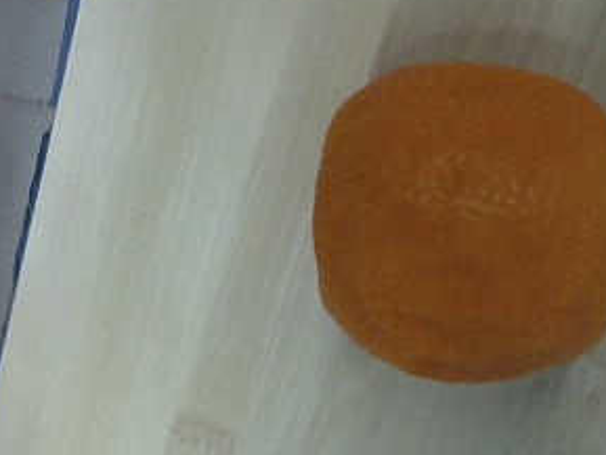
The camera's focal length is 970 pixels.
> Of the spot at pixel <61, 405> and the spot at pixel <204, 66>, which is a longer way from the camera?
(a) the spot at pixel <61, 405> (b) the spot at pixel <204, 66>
a
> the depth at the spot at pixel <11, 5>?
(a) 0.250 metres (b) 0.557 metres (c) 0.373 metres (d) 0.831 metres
a
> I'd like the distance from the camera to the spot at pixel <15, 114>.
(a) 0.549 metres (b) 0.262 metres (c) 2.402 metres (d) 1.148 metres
b
